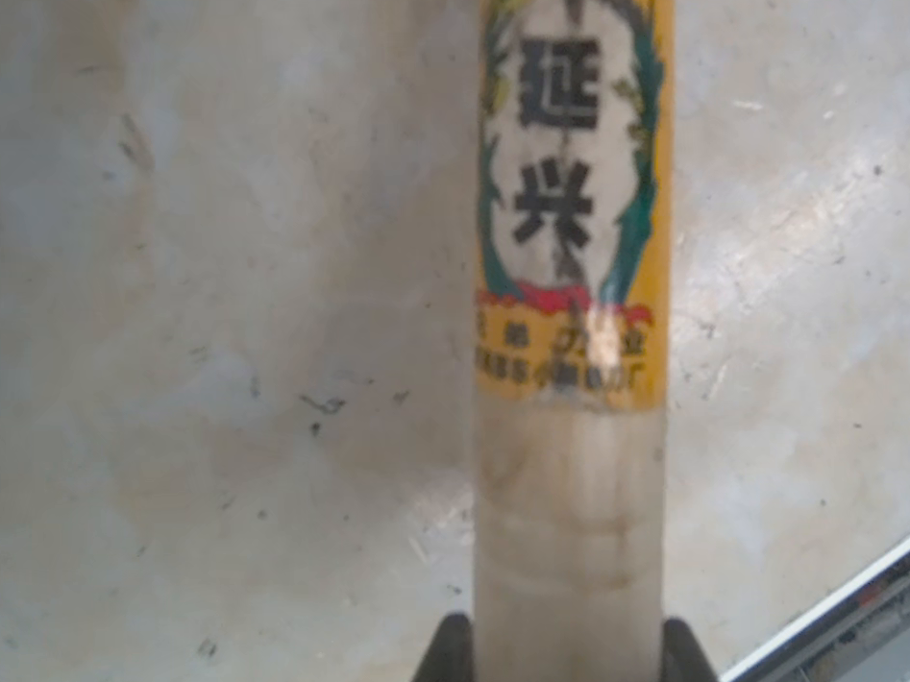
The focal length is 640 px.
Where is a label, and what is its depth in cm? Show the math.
Location: (565, 201)
Edge pixels: (482, 68), (671, 72)
Span in the image = √((671 - 482)² + (72 - 68)²) = 189 px
Actual span ≈ 2.1 cm
Depth = focal length · actual span / span in the image = 640 · 2.1 / 189 = 7.1 cm
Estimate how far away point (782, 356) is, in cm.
12.0
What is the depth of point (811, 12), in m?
0.107
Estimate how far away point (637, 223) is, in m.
0.070
